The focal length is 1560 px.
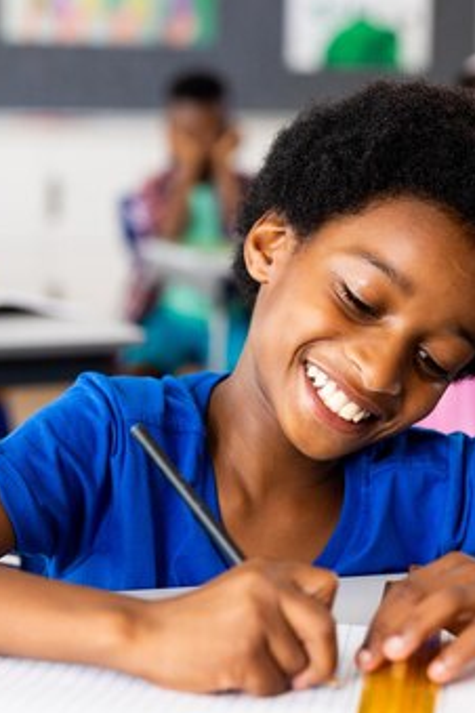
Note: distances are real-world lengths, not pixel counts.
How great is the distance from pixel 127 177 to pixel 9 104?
1.67 ft

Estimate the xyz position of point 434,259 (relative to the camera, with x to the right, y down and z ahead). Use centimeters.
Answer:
(13, -6, 102)

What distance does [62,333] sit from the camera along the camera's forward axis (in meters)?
2.43

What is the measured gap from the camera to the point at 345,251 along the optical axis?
106 centimetres

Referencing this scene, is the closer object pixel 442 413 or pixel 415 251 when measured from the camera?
pixel 415 251

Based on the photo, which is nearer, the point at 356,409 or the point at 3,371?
the point at 356,409

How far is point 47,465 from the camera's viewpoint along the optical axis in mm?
1030

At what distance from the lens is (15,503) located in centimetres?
100

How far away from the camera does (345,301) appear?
40.9 inches

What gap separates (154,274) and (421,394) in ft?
9.52

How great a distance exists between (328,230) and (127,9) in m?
4.93

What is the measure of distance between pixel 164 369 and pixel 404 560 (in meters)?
2.65

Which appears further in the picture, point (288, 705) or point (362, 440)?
point (362, 440)

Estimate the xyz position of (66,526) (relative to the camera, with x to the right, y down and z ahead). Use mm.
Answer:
(-116, 115, 1066)

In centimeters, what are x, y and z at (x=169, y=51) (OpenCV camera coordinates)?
(-26, -115, 588)

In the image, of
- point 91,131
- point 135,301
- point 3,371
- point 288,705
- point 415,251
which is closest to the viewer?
point 288,705

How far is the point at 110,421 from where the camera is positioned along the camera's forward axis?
3.52ft

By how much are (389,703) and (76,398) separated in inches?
15.4

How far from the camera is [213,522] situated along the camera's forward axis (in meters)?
0.96

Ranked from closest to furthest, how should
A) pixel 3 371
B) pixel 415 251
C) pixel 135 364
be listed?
pixel 415 251 < pixel 3 371 < pixel 135 364

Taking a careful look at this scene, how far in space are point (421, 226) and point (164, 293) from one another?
289 cm

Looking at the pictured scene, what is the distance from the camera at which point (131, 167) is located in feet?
19.0

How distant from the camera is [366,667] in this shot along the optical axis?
811mm
